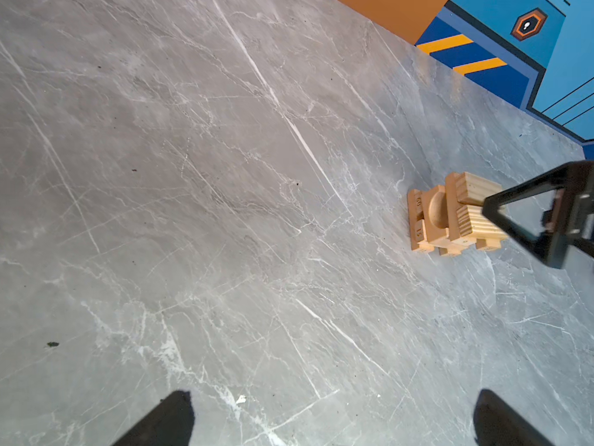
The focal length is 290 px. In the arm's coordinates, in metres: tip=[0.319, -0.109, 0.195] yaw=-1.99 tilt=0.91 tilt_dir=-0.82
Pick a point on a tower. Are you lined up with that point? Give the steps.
Tower: pixel (455, 227)
Going straight down, the gripper lands at: (234, 375)
Gap right in the picture ≈ 0.204 m
Gap up in the picture ≈ 0.132 m
Picture right, in the arm's axes = (cos(yaw), sin(yaw)) = (cos(-1.99), sin(-1.99)) = (-0.407, -0.913)
Picture up, in the arm's axes = (-sin(yaw), cos(yaw)) = (0.913, -0.407)
Move = gap right · picture right + gap up · picture up = 0.204 · (-0.407, -0.913) + 0.132 · (0.913, -0.407) = (0.037, -0.240) m
New position = tip + move = (0.319, -0.109) + (0.037, -0.240) = (0.356, -0.349) m
Length of the move = √(0.037² + (-0.240)²) = 0.243 m
Lined up (within 0.02 m)? 0.243 ≥ 0.02, so no
